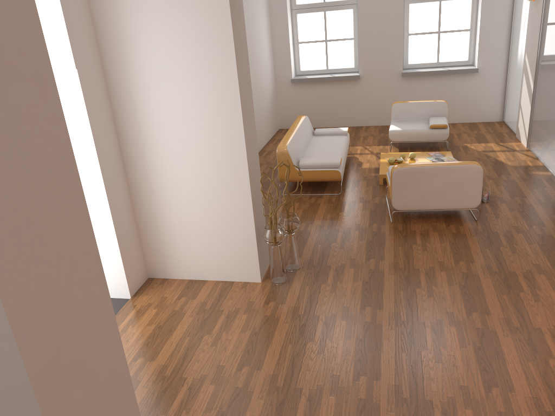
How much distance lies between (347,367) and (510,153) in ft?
17.4

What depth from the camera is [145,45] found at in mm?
3731

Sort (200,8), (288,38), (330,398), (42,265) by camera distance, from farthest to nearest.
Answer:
(288,38) → (200,8) → (330,398) → (42,265)

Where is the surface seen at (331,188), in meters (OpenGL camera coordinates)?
(0.72, 0.27, -6.46)

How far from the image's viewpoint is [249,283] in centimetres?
436

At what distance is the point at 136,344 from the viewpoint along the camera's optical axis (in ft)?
12.0

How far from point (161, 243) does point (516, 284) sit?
3.10 meters

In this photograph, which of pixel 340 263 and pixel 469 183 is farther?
pixel 469 183

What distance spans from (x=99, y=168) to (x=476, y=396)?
10.3ft

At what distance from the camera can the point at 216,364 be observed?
3.39 metres

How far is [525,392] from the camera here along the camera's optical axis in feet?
9.56

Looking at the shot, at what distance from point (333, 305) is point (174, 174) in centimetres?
173

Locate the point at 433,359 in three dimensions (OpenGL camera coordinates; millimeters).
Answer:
(1054, -1025, -3241)

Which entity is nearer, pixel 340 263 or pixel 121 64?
pixel 121 64

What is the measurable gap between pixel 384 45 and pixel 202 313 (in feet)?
22.2

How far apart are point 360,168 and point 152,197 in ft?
12.3

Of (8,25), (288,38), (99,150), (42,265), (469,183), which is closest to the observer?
(8,25)

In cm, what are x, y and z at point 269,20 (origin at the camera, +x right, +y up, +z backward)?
(-16, 354, -908)

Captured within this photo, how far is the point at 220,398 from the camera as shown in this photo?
3078 mm

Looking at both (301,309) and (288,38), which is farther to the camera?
(288,38)

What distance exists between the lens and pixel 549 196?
18.3ft

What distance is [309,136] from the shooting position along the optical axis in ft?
24.6

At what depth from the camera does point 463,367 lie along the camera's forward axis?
3.15 meters
